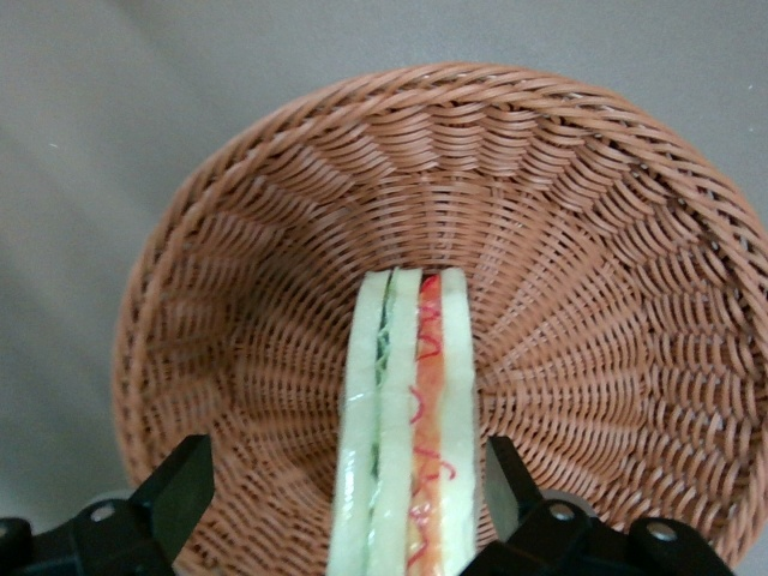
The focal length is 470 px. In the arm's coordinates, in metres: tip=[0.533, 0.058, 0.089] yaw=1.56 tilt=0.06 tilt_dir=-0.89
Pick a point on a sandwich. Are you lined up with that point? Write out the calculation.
Sandwich: at (405, 432)
Spot straight below the gripper: (357, 423)
Error right in the image ≈ 0.018 m
Error up in the image ≈ -0.002 m
Image right, in the arm's axes = (cos(yaw), sin(yaw)) = (cos(1.56), sin(1.56)) = (0.011, 1.000)
Image up, in the arm's axes = (-sin(yaw), cos(yaw)) = (-1.000, 0.011)
Move = error right * image right + error up * image up = 0.018 * (0.011, 1.000) + (-0.002) * (-1.000, 0.011) = (0.002, 0.018) m
Target = tip + move = (0.533, 0.058) + (0.002, 0.018) = (0.535, 0.076) m
Distance to move = sqrt(0.002^2 + 0.018^2) = 0.018 m
Lined up (within 0.02 m)? 0.018 < 0.02, so yes
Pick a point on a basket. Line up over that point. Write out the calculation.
Basket: at (240, 276)
Spot straight below the gripper: (357, 423)
Error right in the image ≈ -0.063 m
Error up in the image ≈ 0.047 m
Image right, in the arm's axes = (cos(yaw), sin(yaw)) = (cos(1.56), sin(1.56)) = (0.011, 1.000)
Image up, in the arm's axes = (-sin(yaw), cos(yaw)) = (-1.000, 0.011)
Move = error right * image right + error up * image up = -0.063 * (0.011, 1.000) + 0.047 * (-1.000, 0.011) = (-0.048, -0.062) m
Target = tip + move = (0.533, 0.058) + (-0.048, -0.062) = (0.485, -0.004) m
Distance to move = sqrt((-0.048)^2 + (-0.062)^2) = 0.078 m
Lined up to begin with (within 0.02 m)? 0.078 >= 0.02, so no
